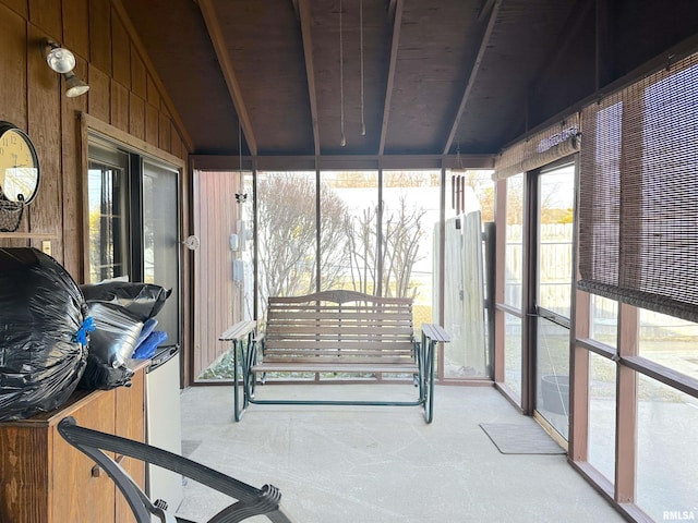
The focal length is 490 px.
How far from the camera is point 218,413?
12.7 feet

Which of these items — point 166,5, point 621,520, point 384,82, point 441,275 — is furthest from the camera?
point 441,275

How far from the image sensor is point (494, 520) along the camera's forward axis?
7.92 ft

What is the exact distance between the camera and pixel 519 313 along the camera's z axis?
3.96m

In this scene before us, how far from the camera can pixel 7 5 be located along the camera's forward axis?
209 centimetres

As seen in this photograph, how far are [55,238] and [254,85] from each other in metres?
2.07

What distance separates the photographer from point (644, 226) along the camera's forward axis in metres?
2.14

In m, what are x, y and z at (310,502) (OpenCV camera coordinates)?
(-0.20, 1.28, 2.58)

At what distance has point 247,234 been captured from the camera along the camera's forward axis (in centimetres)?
465

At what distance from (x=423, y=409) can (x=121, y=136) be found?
2.91 m

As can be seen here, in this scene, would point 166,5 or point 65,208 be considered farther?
point 166,5

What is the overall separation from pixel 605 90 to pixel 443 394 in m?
2.79

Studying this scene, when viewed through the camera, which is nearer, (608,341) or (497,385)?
(608,341)

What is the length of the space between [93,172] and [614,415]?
3.32 m

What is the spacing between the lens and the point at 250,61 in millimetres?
3643

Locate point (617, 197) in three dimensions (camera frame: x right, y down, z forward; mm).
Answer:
(1306, -310, 2369)

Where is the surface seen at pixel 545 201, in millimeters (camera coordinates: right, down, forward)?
(1444, -444, 3578)

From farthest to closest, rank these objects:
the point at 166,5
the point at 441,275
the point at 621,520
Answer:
the point at 441,275, the point at 166,5, the point at 621,520

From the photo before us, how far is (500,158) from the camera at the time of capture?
421cm

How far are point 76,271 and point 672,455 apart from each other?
10.1ft

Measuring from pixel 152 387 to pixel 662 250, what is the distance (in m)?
2.25

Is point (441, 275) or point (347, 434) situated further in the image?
point (441, 275)

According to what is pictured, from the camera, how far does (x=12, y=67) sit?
6.95ft
